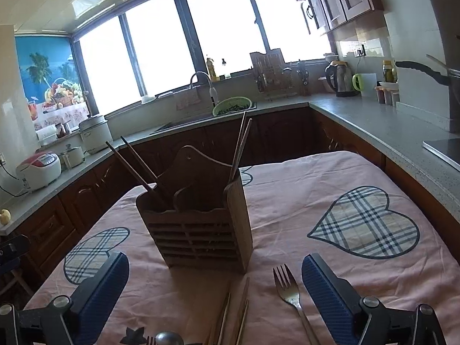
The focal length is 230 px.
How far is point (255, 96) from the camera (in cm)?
184.0
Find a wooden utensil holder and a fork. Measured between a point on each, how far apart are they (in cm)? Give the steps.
Wooden utensil holder: pixel (201, 228), depth ~ 31.2 cm
Fork: pixel (298, 310), depth ~ 24.0 cm
Gap across the image ~ 15.5 cm
Depth gap = 31.2 - 24.0 = 7.2 cm
Total distance = sqrt(gap across the image**2 + depth gap**2) = sqrt(15.5**2 + 7.2**2) = 17.1 cm
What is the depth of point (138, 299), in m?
0.325
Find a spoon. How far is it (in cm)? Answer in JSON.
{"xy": [169, 341], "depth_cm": 24.1}
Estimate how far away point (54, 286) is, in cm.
38.0
